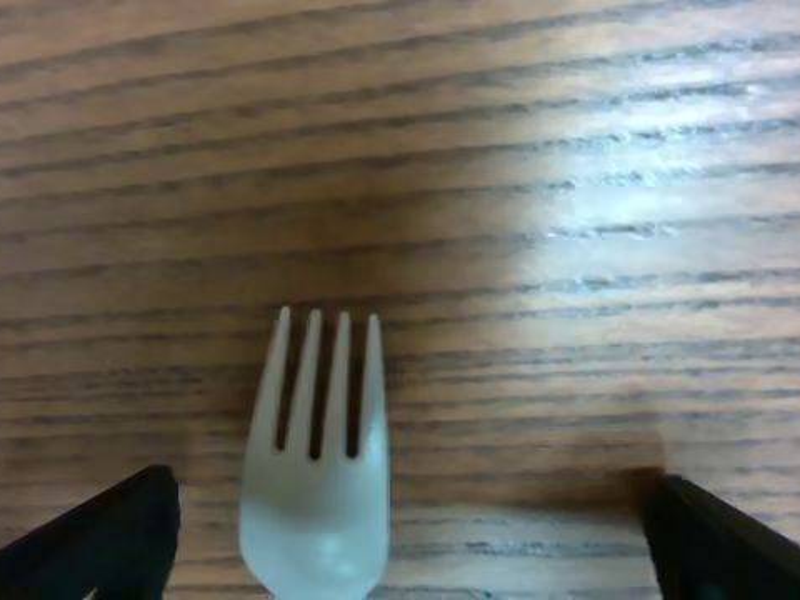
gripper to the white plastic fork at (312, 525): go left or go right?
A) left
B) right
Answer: A
